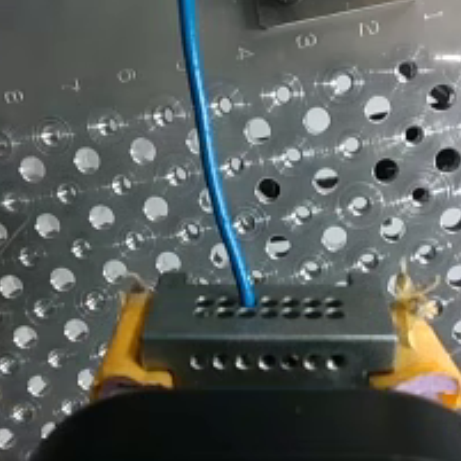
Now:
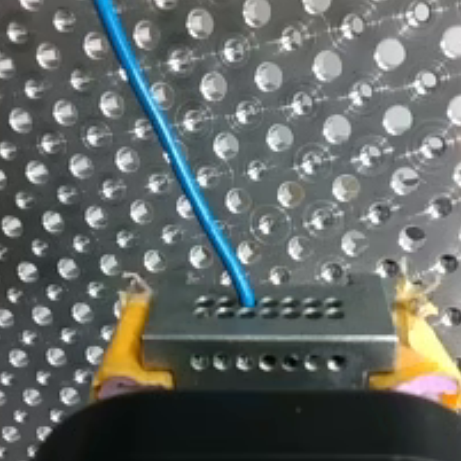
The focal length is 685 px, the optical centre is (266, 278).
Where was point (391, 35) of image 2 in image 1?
out of view
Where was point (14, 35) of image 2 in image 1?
out of view
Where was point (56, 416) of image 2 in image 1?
out of view
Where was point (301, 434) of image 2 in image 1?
on the gripper
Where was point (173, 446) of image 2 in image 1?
on the gripper
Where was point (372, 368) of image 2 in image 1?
moved
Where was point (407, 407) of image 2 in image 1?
on the gripper
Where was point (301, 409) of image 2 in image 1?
on the gripper
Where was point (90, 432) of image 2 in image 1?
on the gripper
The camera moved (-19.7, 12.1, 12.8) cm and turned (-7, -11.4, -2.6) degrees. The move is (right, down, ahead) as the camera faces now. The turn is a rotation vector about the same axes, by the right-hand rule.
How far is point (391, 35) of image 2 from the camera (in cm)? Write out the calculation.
In image 1: out of view, so can't triangulate
Depth: about 21.2 cm
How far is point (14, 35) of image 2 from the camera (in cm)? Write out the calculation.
In image 1: out of view, so can't triangulate
Depth: about 25.0 cm
